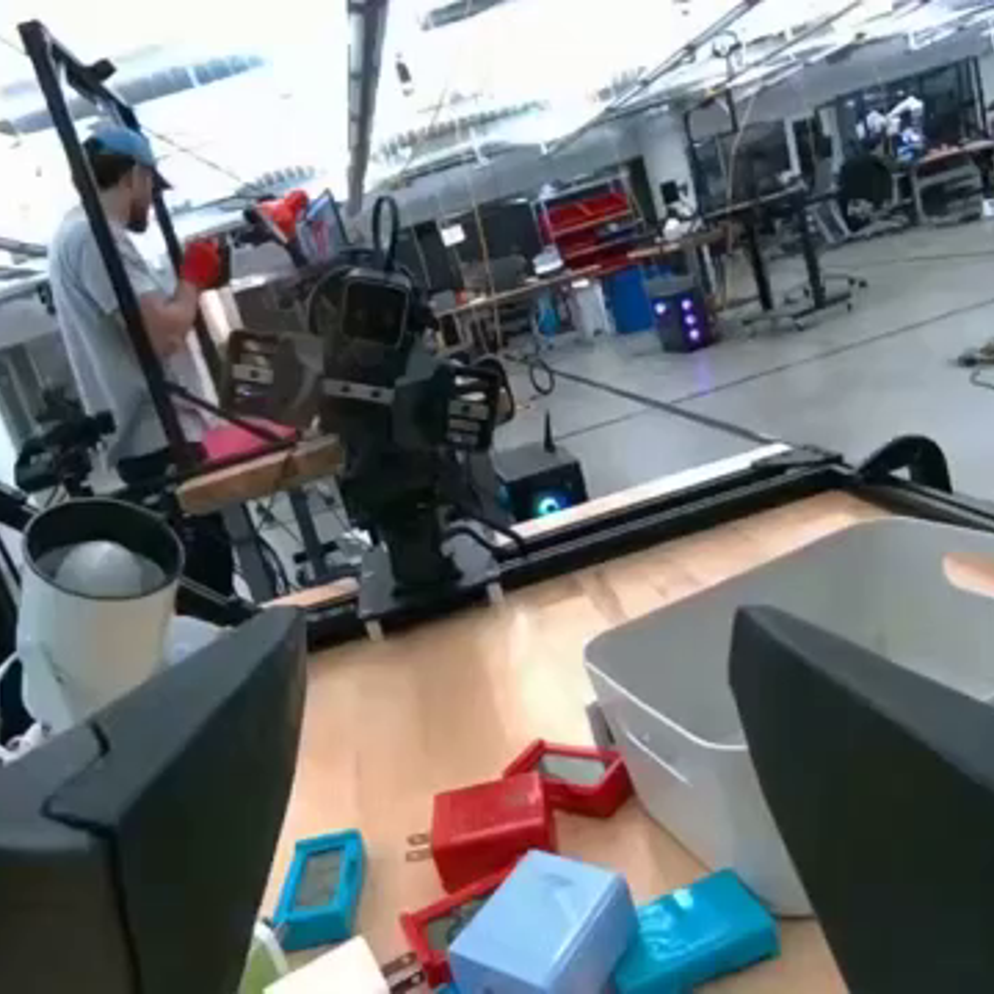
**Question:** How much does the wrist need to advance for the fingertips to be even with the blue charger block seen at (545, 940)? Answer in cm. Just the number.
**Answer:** 13.8

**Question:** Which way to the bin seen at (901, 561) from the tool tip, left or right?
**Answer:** right

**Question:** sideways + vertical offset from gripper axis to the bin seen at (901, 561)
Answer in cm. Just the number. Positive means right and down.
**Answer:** [22.7, 14.4]

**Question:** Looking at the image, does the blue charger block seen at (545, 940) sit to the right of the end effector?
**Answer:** Yes.

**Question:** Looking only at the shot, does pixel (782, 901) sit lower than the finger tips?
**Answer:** Yes.

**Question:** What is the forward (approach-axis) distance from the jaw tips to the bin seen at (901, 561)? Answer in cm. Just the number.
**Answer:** 33.0

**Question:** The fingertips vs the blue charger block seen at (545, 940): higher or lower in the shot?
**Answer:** Higher.

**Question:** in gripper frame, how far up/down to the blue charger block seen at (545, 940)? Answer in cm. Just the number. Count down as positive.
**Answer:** 19.8

